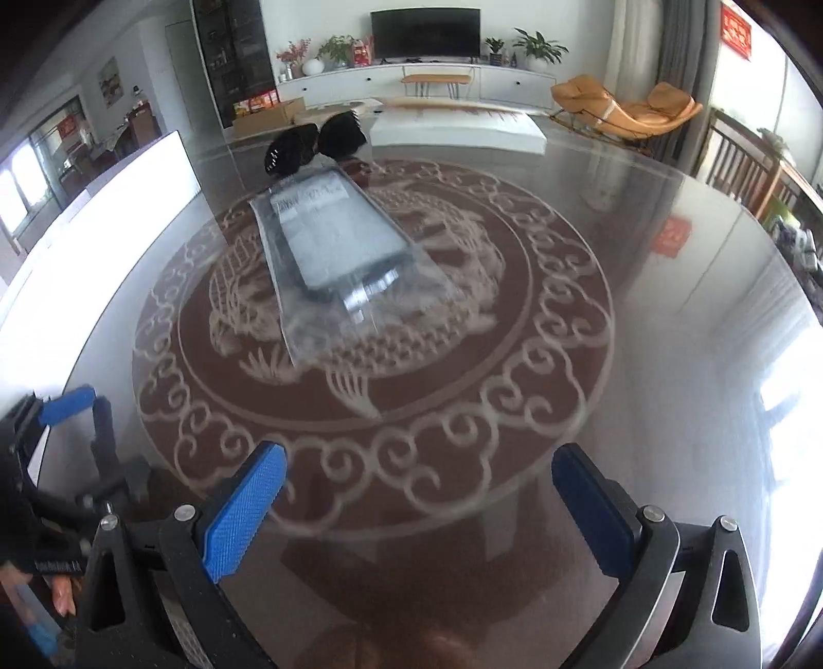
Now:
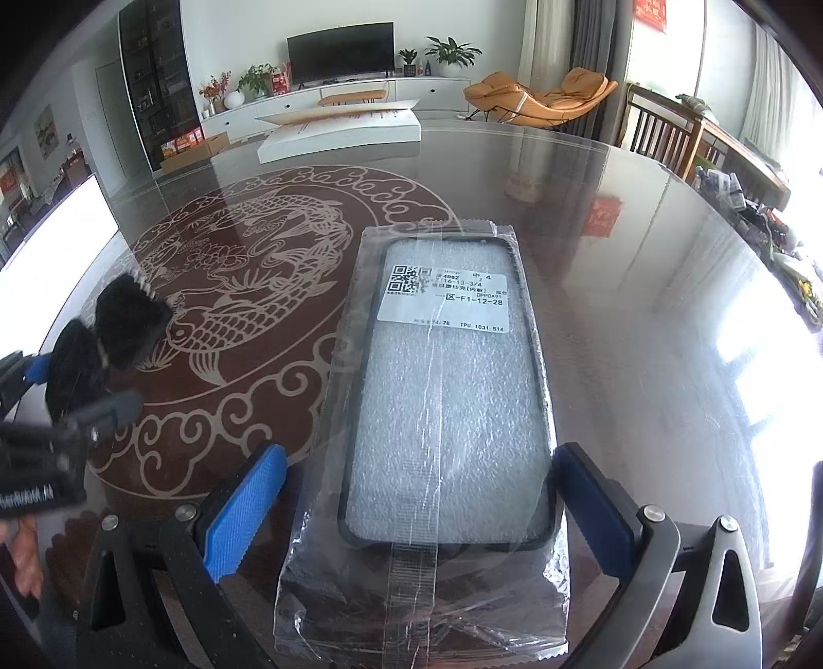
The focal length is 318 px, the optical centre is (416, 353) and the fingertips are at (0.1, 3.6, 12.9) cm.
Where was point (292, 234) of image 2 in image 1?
[434, 245]
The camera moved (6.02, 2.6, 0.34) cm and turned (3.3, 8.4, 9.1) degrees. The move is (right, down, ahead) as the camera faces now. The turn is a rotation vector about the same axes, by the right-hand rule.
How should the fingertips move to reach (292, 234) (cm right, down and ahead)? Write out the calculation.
In image 1: (434, 245)
Lens distortion: too large to triangulate
Estimated depth ~ 20.2 cm
Right of the camera ~ -8.8 cm
Down from the camera ~ -8.5 cm
Offset = (right, down, depth) - fingertips = (-8.8, -8.5, 20.2) - (0.1, 3.6, 12.9) = (-8.9, -12.1, 7.3) cm
Between the fingers? no
